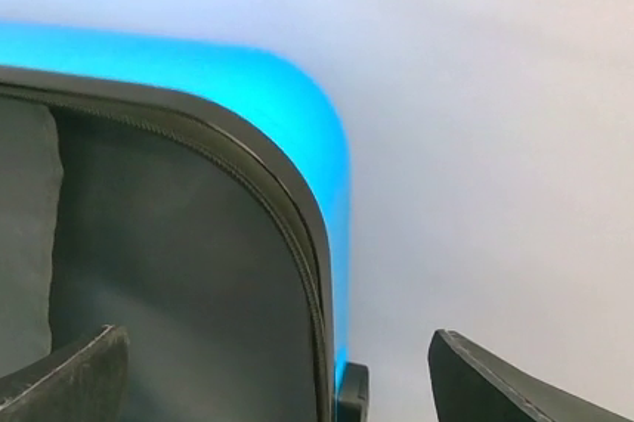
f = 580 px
the black zipper from gripper fingertips (mm): 84
end effector to the luggage at 28,186 axial (mm): 141
side shift to align with the luggage at 28,186 (mm; count right as positive): -130
